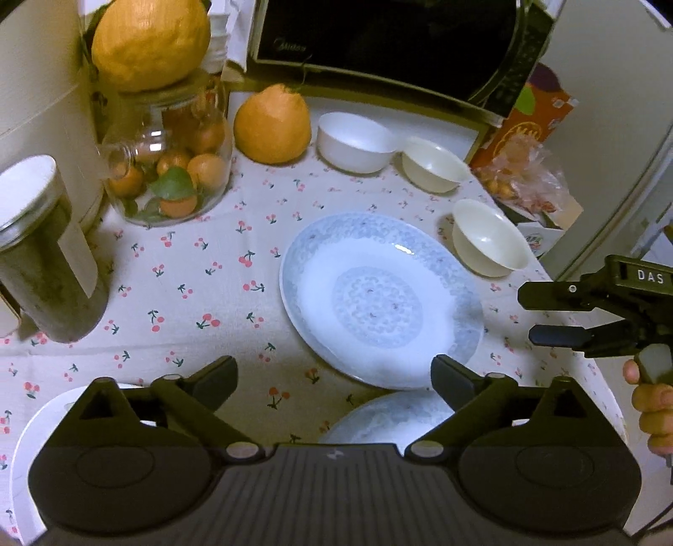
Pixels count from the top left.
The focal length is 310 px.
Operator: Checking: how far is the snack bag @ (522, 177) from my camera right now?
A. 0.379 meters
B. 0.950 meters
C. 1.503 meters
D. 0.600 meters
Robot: D
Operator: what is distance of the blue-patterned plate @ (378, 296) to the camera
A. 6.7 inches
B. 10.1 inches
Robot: B
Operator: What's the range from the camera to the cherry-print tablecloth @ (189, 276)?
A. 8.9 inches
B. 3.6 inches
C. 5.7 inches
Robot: A
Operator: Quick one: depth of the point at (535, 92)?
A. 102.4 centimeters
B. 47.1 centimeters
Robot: B
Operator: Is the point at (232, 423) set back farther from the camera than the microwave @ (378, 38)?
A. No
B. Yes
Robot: A
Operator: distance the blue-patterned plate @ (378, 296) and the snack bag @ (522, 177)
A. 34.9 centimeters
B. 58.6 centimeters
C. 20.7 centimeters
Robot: B
